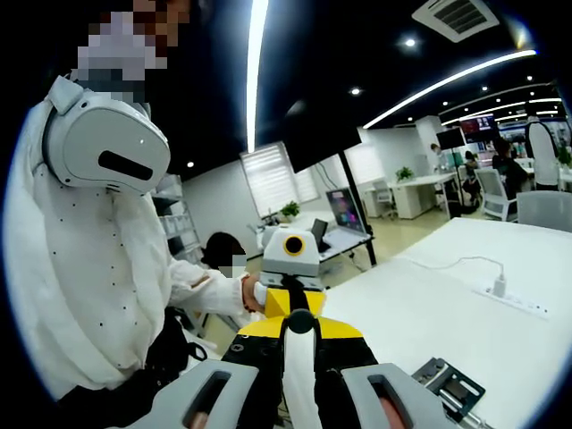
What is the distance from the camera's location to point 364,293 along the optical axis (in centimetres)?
60.2

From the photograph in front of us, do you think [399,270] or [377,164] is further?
[377,164]

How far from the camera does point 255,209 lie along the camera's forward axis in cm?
442.6

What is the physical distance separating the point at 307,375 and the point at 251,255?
4298mm

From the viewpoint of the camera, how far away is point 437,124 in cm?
415.2

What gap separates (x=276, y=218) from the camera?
11.289 ft

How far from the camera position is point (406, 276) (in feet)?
1.934

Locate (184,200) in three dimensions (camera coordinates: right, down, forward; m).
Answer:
(-1.837, -0.467, 2.739)

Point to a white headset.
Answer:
(103, 138)

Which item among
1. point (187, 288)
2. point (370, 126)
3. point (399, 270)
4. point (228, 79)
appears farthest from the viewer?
point (370, 126)

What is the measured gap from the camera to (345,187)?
848 millimetres

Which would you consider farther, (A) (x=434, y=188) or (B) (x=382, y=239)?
(A) (x=434, y=188)

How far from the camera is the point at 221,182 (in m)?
4.250

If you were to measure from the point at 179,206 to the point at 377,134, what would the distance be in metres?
5.523

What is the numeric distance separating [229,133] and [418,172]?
223.40 inches

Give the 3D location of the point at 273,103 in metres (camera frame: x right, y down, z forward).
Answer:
(-0.386, -2.250, 2.848)

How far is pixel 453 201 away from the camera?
2.839 meters

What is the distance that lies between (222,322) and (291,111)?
2.231 m
